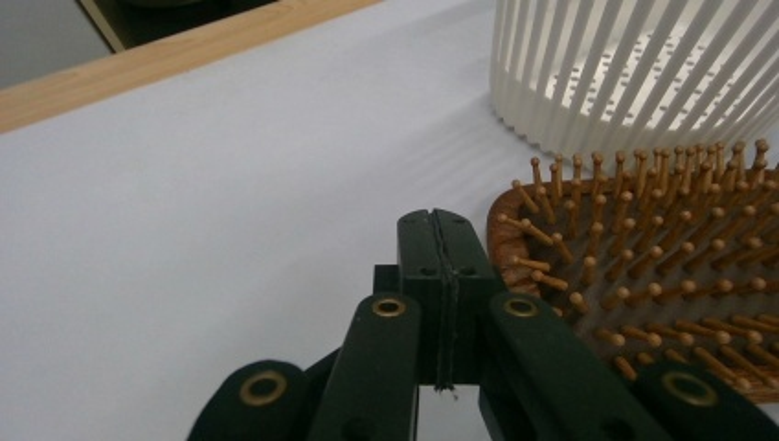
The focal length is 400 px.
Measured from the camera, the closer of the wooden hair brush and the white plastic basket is the wooden hair brush.
